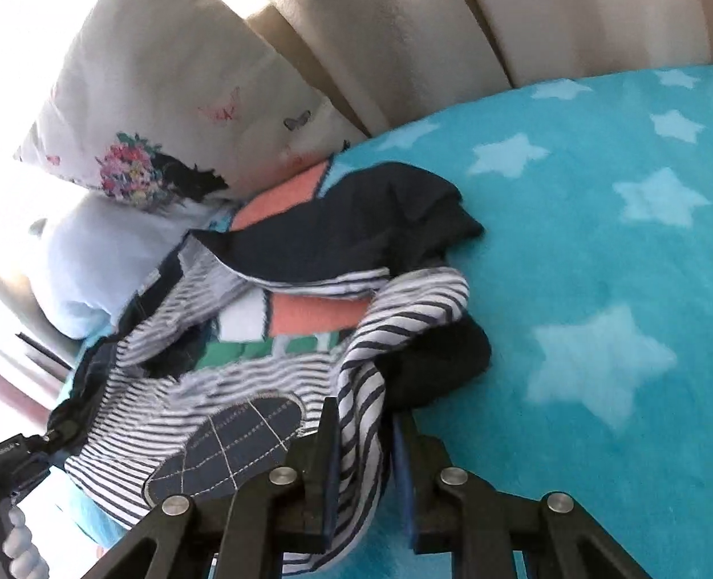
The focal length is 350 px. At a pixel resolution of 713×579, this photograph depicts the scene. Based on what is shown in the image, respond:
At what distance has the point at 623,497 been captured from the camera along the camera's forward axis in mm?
82

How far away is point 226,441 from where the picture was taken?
6.76 inches

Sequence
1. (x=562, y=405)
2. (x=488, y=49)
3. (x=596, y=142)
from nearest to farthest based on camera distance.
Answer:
(x=562, y=405), (x=596, y=142), (x=488, y=49)

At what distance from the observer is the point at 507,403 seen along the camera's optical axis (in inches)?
5.10

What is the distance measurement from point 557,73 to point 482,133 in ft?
0.478

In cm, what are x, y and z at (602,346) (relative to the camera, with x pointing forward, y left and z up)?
(12.0, -10.3, -2.2)

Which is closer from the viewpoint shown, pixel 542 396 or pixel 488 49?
pixel 542 396

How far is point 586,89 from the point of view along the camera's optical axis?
22.5 centimetres

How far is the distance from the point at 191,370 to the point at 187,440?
6.9cm

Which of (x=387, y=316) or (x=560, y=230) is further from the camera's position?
(x=560, y=230)

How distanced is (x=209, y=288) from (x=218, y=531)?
25.3cm

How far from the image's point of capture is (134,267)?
0.412 metres

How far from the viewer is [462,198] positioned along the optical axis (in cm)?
22.2

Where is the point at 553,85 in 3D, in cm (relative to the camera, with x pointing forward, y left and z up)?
(24.9, -18.0, 19.4)

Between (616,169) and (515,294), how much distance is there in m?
0.118

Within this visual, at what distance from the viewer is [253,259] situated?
25.3 cm

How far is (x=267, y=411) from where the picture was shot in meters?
0.172

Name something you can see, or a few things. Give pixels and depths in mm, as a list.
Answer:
- pants (264, 374): 196 mm
